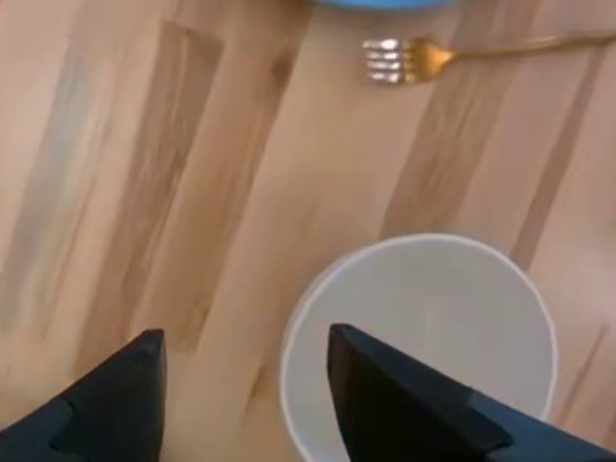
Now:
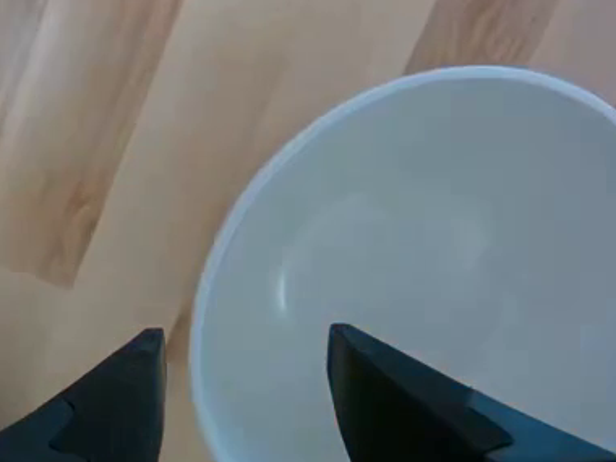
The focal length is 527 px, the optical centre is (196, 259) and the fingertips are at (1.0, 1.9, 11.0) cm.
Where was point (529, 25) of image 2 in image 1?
[462, 176]
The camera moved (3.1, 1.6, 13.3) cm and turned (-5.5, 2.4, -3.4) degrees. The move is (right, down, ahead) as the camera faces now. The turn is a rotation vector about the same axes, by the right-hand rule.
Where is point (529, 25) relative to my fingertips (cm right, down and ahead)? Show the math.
In image 1: (462, 176)
Lens distortion: small
Without the rotation = (462, 176) rotated by (5.5, -2.4, 3.4) degrees = (445, 141)
Shift in y = 141 − 25 = 116 px
Pixels from centre = 141 − 259 = -118 px
Depth = (focal length × move down − pixels from centre × move ahead) ÷ shift = (527 × 1.6 − (-118) × 13.3) ÷ 116 = (843.2 − (-1569.4)) ÷ 116 = 2412.6 ÷ 116 = 20.8 cm
Right of the camera ≈ 13.3 cm
Down from the camera ≈ -9.4 cm
Offset = (right, down, depth) − fingertips = (13.3, -9.4, 20.8) − (1.0, 1.9, 11.0) = (12.3, -11.3, 9.8) cm
Between the fingers? no
